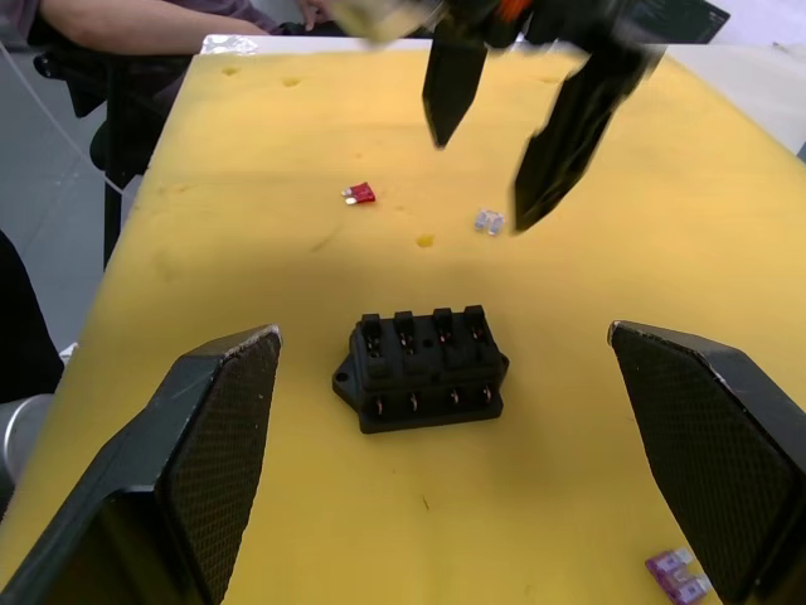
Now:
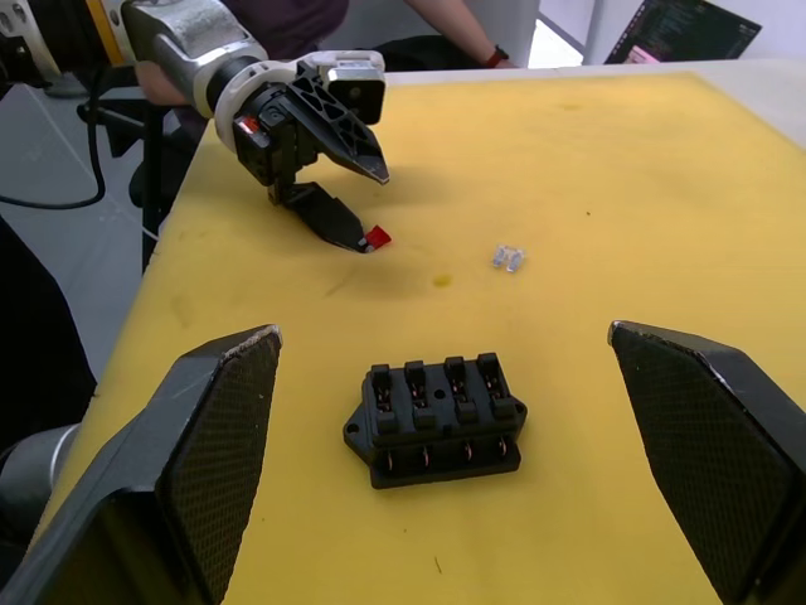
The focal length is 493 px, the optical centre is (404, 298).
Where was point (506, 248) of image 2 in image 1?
[488, 212]
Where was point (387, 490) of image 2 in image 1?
[376, 435]
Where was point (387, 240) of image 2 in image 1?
[371, 198]
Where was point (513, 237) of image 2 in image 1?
[494, 202]
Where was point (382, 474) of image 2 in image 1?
[371, 419]
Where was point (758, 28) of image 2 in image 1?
[727, 16]
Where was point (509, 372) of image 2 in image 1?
[492, 327]
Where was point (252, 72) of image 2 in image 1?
moved
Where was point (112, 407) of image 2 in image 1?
[95, 356]
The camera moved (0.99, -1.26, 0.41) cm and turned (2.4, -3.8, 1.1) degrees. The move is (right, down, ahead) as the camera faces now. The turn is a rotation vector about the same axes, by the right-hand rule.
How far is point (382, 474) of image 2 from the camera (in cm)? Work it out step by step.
Match in image 1: (371, 419)
Lens distortion: small
Corrected for the turn = (371, 419) rotated by (-2.4, 3.8, -1.1) degrees = (406, 441)
Parallax in y = 441 - 474 = -33 px
Pixels from centre = 441 - 298 = 143 px
Depth = (focal length · move down - pixels from centre · move ahead) / parallax = (493 · (-1.26) - 143 · 0.41) / (-33) = (-621.18 - 58.63) / (-33) = -679.81 / (-33) = 20.6 cm
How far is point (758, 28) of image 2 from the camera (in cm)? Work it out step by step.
Match in image 1: (727, 16)
Lens distortion: small
Corrected for the turn = (727, 16) rotated by (-2.4, 3.8, -1.1) degrees = (762, 24)
Parallax in x = 762 - 758 = 4 px, too small to triangulate
Estimated depth ≈ 92.1 cm
